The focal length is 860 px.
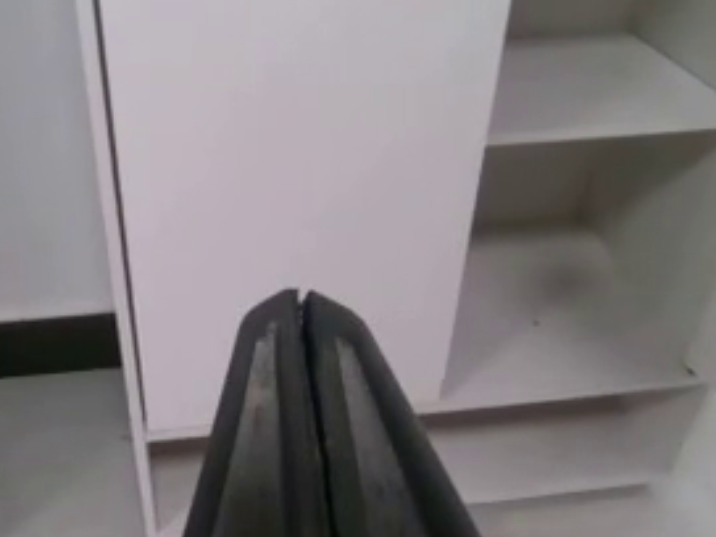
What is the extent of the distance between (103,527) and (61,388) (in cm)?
21.5

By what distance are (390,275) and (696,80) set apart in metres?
0.339

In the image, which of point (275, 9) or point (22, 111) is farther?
point (22, 111)

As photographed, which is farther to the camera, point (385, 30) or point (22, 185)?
point (22, 185)

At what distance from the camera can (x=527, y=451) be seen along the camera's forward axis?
2.892 ft

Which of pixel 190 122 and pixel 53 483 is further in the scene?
pixel 53 483

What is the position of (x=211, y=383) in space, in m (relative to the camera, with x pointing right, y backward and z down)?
(-0.117, -0.673, 0.091)

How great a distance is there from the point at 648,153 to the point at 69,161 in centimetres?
55.6

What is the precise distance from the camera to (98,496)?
811 millimetres

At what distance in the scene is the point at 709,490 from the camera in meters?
0.897

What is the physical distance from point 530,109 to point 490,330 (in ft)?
0.699

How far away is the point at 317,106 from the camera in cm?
57.1

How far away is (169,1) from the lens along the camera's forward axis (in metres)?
0.510

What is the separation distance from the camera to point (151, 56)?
0.526 metres

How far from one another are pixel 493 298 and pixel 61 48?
47.4 centimetres

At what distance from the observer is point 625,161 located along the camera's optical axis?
2.959 ft

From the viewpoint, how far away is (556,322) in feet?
2.810

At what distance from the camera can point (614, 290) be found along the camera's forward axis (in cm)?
89.5

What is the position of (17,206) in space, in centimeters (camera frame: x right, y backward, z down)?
(-34.9, -85.1, -6.5)

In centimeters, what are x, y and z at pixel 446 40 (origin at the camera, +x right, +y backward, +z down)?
(5.2, -56.9, -14.1)

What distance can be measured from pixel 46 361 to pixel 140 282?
40.9cm
